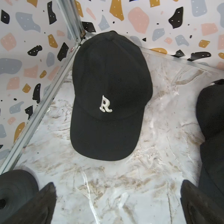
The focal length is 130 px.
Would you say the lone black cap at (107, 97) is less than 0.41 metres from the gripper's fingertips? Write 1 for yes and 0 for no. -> 1
